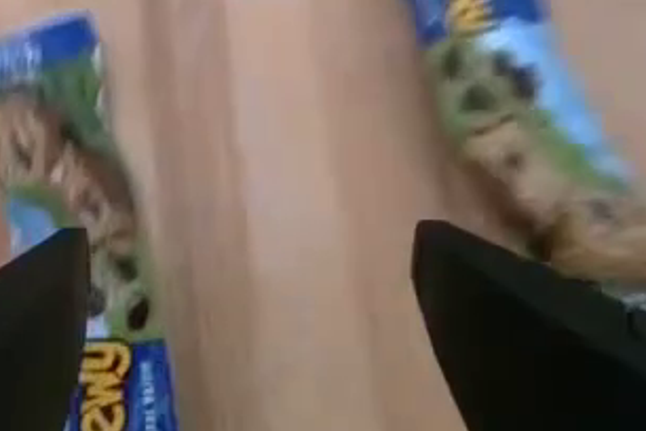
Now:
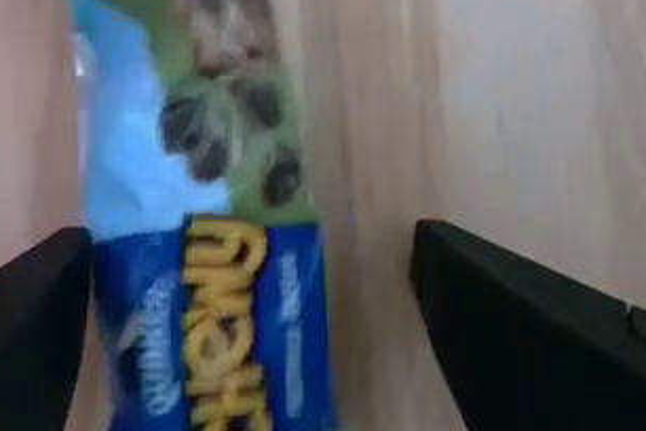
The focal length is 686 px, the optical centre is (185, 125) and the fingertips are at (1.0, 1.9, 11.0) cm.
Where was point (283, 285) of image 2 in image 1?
[143, 382]
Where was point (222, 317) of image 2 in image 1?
[105, 405]
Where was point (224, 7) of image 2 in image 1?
[100, 206]
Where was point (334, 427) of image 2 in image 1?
out of view
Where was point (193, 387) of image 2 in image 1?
out of view
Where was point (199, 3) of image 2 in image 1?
[84, 206]
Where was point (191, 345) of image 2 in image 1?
[85, 423]
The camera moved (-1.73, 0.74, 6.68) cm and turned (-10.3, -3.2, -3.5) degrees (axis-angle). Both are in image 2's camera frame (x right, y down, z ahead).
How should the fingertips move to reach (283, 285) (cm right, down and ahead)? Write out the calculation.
Match in image 1: (143, 382)
Lens distortion: small
Without the rotation = (143, 382) rotated by (10.3, 3.2, 3.5) degrees = (171, 247)
Shift in x = 171 - 283 = -112 px
Pixels from centre = 171 - 185 = -14 px
Depth = (focal length · move right - pixels from centre · move ahead) / shift = (686 · (-1.73) - (-14) · 6.68) / (-112) = (-1186.78 - (-93.52)) / (-112) = -1093.26 / (-112) = 9.8 cm
Right of the camera = (x - centre x) · depth / focal length = (283 - 185) · 9.8 / 686 = 1.4 cm
Down from the camera = (y - centre y) · depth / focal length = (285 - 125) · 9.8 / 686 = 2.3 cm
From the fingertips = (right, down, depth) - fingertips = (1.4, 2.3, 9.8) - (1.0, 1.9, 11.0) = (0.4, 0.4, -1.2) cm
Would closing now pinch that exact spot? yes
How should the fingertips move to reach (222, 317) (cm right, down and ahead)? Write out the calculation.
Match in image 1: (105, 405)
Lens distortion: small
Without the rotation = (105, 405) rotated by (10.3, 3.2, 3.5) degrees = (135, 265)
Shift in x = 135 - 222 = -87 px
Pixels from centre = 135 - 185 = -50 px
Depth = (focal length · move right - pixels from centre · move ahead) / shift = (686 · (-1.73) - (-50) · 6.68) / (-87) = (-1186.78 - (-334)) / (-87) = -852.78 / (-87) = 9.8 cm
Right of the camera = (x - centre x) · depth / focal length = (222 - 185) · 9.8 / 686 = 0.5 cm
Down from the camera = (y - centre y) · depth / focal length = (317 - 125) · 9.8 / 686 = 2.7 cm
From the fingertips = (right, down, depth) - fingertips = (0.5, 2.7, 9.8) - (1.0, 1.9, 11.0) = (-0.5, 0.8, -1.2) cm
Would closing now pinch that exact spot? yes
